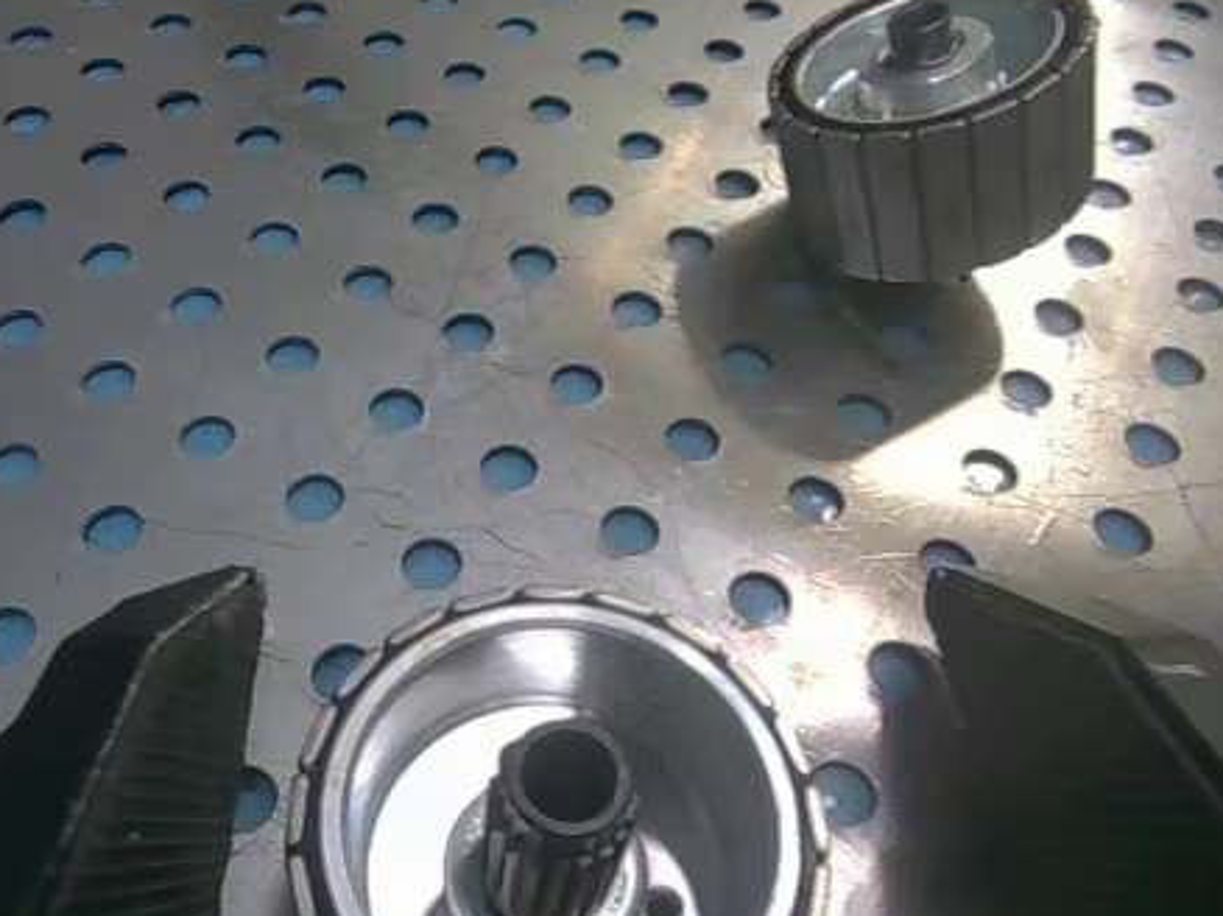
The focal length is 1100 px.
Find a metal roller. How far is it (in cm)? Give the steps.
Pixel: (936, 101)
Opposite edges: (784, 154), (1093, 102)
Span in the image = √((1093 − 784)² + (154 − 102)²) = 313 px
Real span ≈ 3.4 cm
Depth = focal length × real span / span in the image = 1100 × 3.4 / 313 = 11.9 cm
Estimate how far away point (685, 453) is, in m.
0.12
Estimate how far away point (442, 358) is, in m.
0.13
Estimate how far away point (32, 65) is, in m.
0.16
